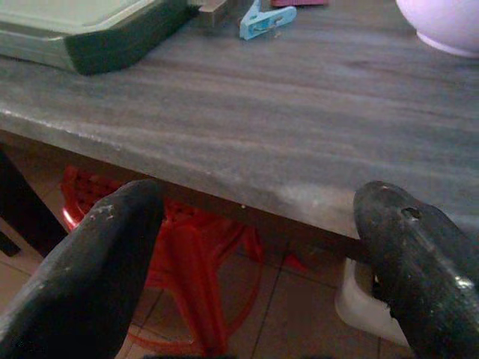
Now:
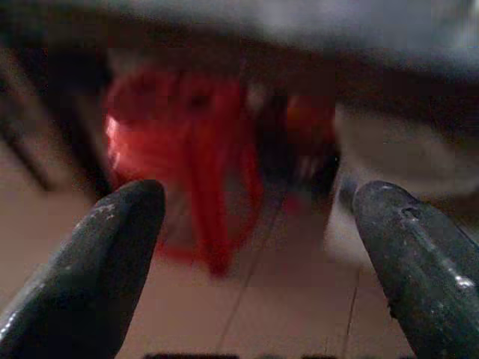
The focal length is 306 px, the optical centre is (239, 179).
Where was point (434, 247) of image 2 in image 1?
on the gripper
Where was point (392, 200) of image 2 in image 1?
on the gripper
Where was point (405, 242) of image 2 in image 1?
on the gripper
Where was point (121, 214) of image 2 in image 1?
on the gripper
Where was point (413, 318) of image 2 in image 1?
on the gripper
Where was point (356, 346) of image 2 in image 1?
out of view
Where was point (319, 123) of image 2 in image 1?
hidden
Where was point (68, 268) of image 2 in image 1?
on the gripper
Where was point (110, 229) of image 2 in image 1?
on the gripper
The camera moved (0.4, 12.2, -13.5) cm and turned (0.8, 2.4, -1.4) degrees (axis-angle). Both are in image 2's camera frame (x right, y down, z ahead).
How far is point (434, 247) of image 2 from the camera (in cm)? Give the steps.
In image 1: it moves with the camera, so can't triangulate
Estimated depth ≈ 6.4 cm
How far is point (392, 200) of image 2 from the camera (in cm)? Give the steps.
In image 1: it moves with the camera, so can't triangulate
Estimated depth ≈ 8.3 cm
